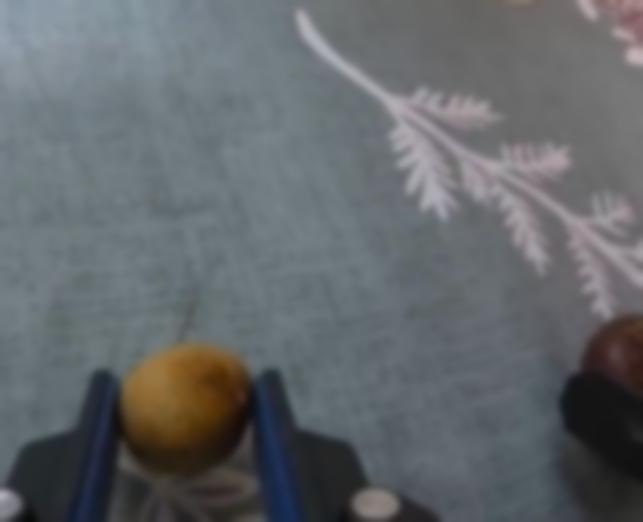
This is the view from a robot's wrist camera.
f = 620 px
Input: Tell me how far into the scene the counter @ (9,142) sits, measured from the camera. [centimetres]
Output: 16.3
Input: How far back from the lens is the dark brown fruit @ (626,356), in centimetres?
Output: 14.6
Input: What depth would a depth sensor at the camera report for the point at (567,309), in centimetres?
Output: 19.8
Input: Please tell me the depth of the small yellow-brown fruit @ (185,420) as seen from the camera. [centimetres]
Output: 10.5
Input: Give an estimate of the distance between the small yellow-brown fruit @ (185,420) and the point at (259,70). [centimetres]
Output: 14.8
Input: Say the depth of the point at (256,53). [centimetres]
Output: 22.2
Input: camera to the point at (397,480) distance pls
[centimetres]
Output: 14.4
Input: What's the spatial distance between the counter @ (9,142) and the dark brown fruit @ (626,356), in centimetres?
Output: 18.4
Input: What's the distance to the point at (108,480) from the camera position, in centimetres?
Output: 9.5
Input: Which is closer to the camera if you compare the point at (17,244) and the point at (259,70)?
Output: point at (17,244)
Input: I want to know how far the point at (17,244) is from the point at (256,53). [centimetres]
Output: 12.0
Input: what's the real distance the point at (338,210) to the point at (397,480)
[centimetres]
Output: 8.4
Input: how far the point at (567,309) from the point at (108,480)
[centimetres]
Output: 15.9
